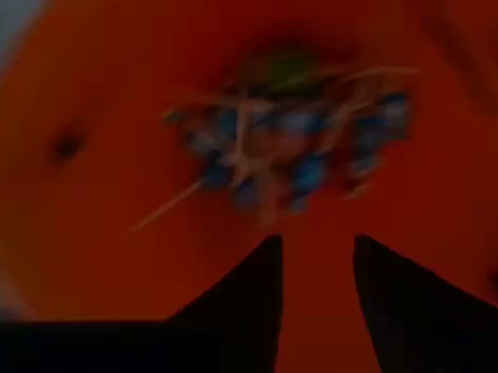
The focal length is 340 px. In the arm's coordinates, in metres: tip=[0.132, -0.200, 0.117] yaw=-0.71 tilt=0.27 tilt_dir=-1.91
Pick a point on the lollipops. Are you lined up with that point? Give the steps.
Lollipops: pixel (287, 135)
Spot straight below the gripper: (292, 130)
Error right in the picture ≈ -0.002 m
Error up in the picture ≈ -0.004 m
Picture right, in the arm's axes = (cos(yaw), sin(yaw)) = (cos(-0.71), sin(-0.71)) = (0.758, -0.652)
Picture up, in the arm's axes = (-sin(yaw), cos(yaw)) = (0.652, 0.758)
Move = error right × picture right + error up × picture up = -0.002 × (0.758, -0.652) + (-0.004) × (0.652, 0.758) = (-0.004, -0.002) m
Target = tip + move = (0.132, -0.200) + (-0.004, -0.002) = (0.128, -0.202) m
Distance to move = √((-0.004)² + (-0.002)²) = 0.004 m
Lined up (within 0.02 m)? 0.004 < 0.02, so yes
